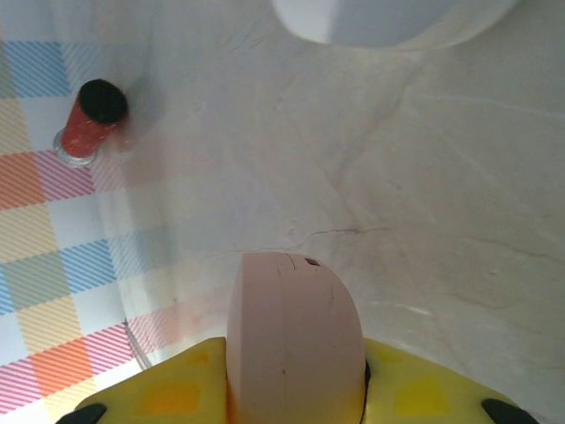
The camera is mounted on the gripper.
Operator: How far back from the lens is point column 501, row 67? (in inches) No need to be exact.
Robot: 3 in
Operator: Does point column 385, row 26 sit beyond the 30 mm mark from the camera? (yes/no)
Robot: Yes
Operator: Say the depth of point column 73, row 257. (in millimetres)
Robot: 687 mm
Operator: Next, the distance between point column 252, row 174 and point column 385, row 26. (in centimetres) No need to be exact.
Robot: 11 cm
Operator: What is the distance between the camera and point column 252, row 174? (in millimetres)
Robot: 174 mm
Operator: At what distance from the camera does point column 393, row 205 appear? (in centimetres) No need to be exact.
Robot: 11 cm
